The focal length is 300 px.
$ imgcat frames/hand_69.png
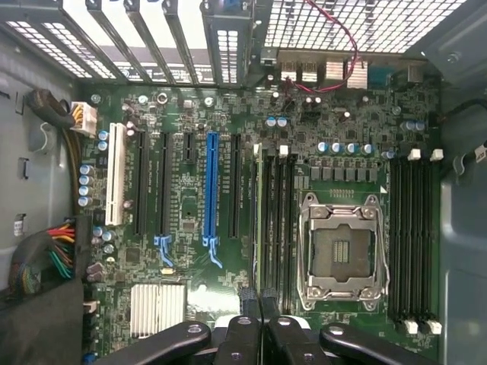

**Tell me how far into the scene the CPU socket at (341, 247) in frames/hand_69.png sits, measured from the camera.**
About 263 millimetres.

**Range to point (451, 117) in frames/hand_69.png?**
About 259 millimetres.

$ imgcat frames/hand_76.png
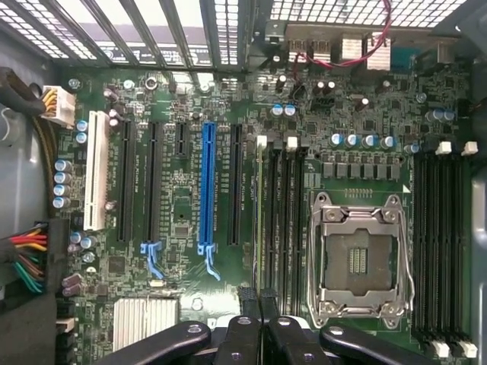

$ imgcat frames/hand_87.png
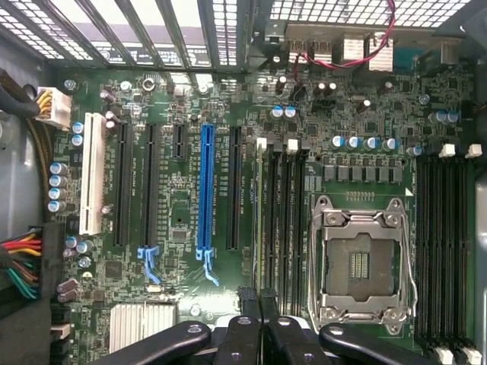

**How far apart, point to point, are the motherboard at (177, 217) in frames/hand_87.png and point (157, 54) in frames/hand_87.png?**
About 115 millimetres.

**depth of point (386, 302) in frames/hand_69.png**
About 265 millimetres.

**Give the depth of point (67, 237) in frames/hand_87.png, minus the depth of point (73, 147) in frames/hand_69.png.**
-38 millimetres.

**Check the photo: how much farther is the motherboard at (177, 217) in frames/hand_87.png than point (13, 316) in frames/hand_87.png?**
About 58 millimetres.

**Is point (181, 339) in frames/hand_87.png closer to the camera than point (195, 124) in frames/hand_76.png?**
Yep.

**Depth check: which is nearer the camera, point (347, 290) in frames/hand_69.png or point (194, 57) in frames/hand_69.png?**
Point (194, 57) in frames/hand_69.png.

